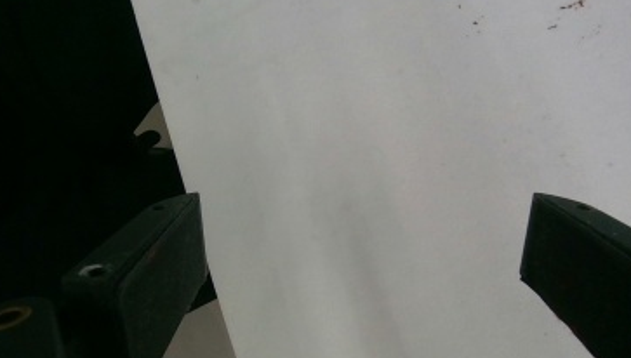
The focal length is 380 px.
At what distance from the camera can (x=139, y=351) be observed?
0.217 ft

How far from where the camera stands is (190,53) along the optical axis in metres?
0.232

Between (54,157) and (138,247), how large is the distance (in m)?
0.351

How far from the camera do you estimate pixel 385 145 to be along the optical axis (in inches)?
8.19

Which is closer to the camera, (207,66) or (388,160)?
(388,160)

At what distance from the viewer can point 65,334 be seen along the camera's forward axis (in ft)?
0.201

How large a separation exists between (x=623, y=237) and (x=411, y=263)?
0.430 ft

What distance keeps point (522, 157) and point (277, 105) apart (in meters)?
0.137

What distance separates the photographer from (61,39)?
35.9 centimetres

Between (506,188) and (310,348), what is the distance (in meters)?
0.134

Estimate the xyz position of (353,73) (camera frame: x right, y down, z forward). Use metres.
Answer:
(0.022, -0.060, 0.216)

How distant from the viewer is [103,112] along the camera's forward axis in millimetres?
396

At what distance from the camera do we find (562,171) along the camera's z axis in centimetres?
19.3

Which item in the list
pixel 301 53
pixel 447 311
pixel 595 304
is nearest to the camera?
pixel 595 304

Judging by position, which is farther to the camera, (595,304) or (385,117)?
(385,117)

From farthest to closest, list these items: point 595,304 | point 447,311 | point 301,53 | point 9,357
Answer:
point 301,53 → point 447,311 → point 595,304 → point 9,357

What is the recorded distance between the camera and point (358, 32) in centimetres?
21.9

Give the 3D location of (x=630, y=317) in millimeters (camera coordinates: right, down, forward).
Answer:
(56, 25, 65)

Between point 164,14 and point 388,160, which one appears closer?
point 388,160

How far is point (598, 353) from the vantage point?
7.2 cm

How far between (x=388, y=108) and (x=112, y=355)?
0.179 metres

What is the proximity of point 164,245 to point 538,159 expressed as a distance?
0.192m

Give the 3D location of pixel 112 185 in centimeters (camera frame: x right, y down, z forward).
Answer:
(-18.2, 0.6, 34.4)
